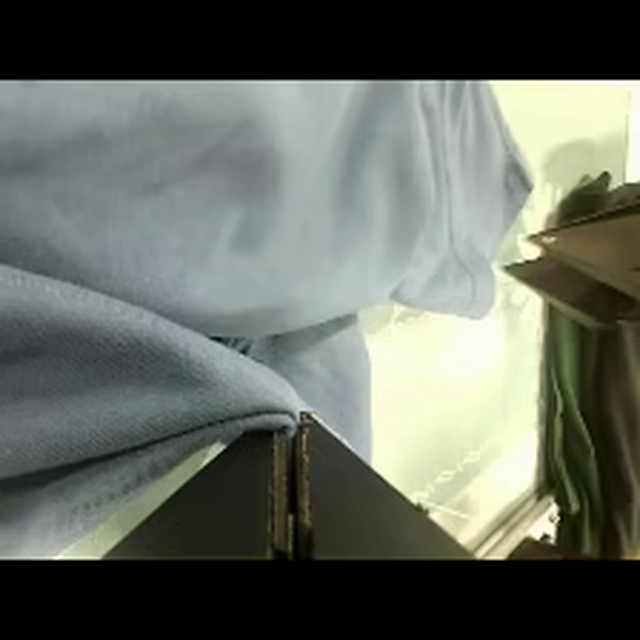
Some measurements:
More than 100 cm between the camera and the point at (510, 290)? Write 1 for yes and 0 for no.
0

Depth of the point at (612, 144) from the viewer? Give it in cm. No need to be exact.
60 cm

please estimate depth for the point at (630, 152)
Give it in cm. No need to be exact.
63 cm

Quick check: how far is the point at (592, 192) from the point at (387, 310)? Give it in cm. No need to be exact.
29 cm

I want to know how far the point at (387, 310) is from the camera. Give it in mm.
369 mm

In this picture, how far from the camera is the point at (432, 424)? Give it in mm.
424 mm

